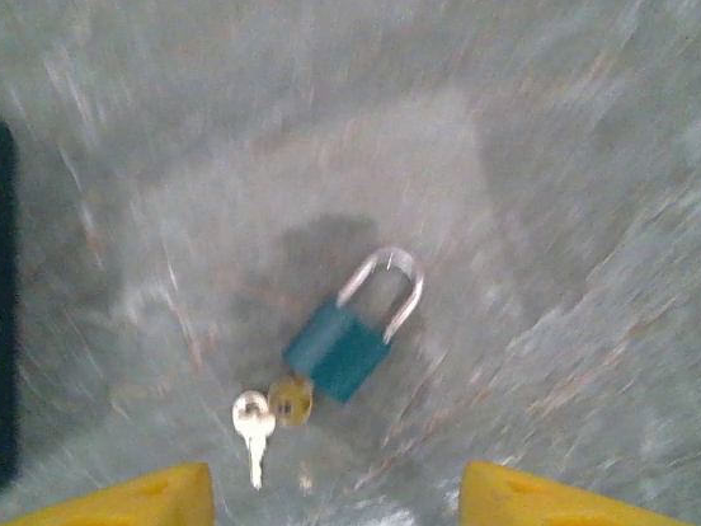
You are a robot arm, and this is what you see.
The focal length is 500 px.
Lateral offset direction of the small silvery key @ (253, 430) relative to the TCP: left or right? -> Left.
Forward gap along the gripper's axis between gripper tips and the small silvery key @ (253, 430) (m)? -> 0.057 metres.
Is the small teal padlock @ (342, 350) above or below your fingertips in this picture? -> Above.
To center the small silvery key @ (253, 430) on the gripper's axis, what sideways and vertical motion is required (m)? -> 0.027 metres to the left / 0.035 metres down.
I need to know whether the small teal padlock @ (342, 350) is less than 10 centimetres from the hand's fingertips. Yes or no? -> Yes.
